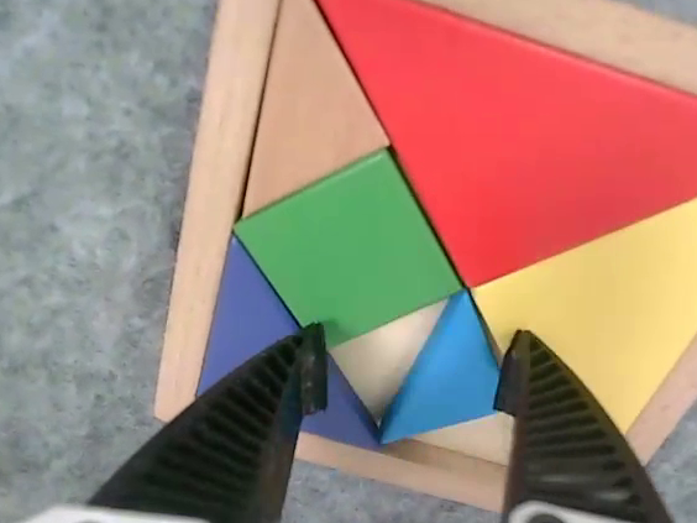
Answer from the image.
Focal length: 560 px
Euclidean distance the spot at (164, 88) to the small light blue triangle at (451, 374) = 4 in
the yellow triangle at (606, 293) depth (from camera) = 5 in
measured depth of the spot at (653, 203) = 5 in
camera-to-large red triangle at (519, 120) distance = 4 in
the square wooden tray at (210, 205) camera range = 5 in
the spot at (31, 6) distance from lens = 4 in
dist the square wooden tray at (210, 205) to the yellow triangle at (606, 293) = 4 in
